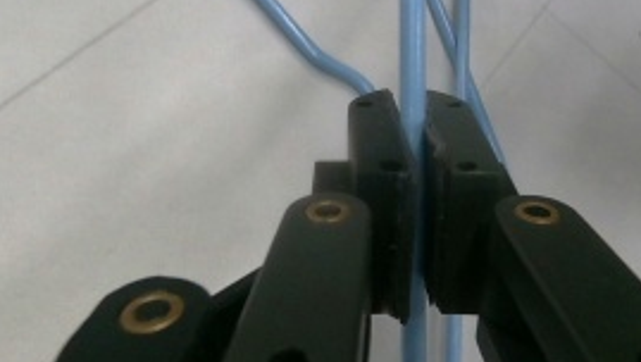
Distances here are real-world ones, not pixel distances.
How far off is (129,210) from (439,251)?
3.26 inches

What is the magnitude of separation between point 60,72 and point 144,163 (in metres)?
0.033

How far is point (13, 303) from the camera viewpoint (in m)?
0.123

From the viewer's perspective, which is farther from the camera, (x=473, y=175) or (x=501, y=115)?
(x=501, y=115)

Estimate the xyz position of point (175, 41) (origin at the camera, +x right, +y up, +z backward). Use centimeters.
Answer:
(-4.2, 4.0, -15.4)

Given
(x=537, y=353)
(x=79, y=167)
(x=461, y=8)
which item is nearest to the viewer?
(x=537, y=353)

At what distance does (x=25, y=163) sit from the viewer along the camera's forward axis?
0.134 metres

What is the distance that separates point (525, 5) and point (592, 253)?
0.497 feet

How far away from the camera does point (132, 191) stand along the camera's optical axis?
0.450 feet

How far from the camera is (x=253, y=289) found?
6.5 cm

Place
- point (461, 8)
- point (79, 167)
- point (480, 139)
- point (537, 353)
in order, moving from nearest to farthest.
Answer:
point (537, 353), point (480, 139), point (79, 167), point (461, 8)

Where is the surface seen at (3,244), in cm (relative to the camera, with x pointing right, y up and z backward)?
(-7.3, -1.5, -12.7)

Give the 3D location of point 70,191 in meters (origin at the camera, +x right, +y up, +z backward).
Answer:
(-0.062, -0.003, -0.134)

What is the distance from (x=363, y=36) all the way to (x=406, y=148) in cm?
8.5

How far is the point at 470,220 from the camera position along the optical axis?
0.282ft

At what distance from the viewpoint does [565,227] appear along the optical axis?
2.87 inches

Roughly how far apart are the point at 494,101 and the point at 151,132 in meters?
0.109

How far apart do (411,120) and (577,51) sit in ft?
0.391

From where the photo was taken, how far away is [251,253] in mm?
138

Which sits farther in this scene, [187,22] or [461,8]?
[461,8]

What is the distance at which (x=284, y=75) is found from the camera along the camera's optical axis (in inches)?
6.23

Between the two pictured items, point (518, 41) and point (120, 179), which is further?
point (518, 41)

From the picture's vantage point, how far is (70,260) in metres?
0.129
